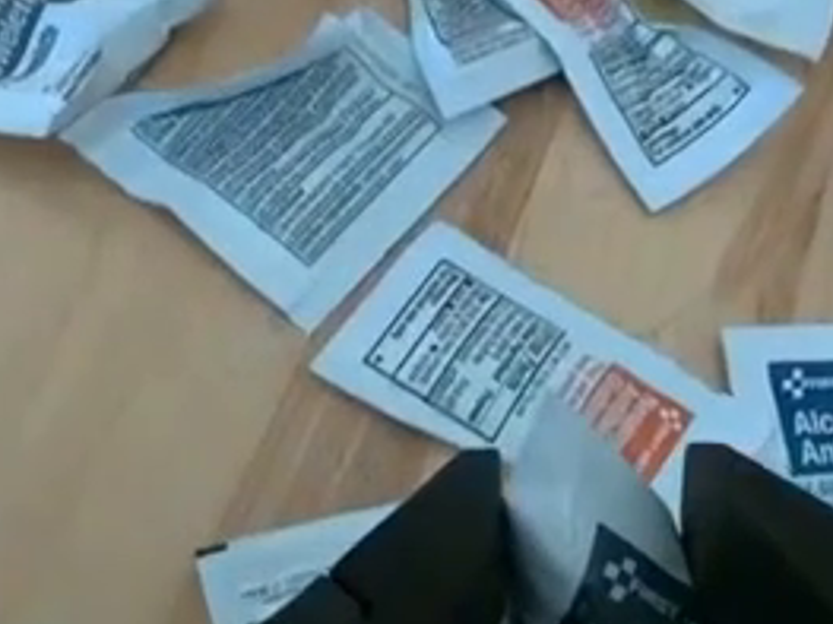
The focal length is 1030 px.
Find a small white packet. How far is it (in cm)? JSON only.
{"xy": [299, 159], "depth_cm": 16.8}
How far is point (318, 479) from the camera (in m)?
0.15
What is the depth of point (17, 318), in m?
0.16
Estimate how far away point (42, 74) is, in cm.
17.1
